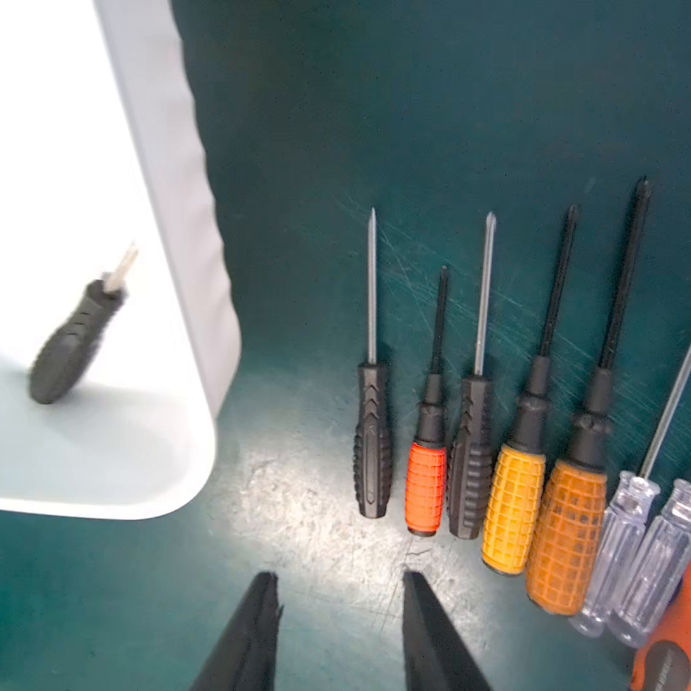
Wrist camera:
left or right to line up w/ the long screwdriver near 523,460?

Right.

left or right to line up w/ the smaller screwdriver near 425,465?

Right.

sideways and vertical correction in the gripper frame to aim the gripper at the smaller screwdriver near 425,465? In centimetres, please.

4.1 centimetres right, 4.1 centimetres down.

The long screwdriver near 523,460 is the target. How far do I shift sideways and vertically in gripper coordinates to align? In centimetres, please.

8.2 centimetres right, 3.1 centimetres down.

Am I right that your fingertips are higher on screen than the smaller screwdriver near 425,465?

No.

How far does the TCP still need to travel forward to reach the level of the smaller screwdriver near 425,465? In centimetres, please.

~10.3 centimetres.

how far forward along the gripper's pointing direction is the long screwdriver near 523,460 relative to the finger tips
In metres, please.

~0.094 metres.

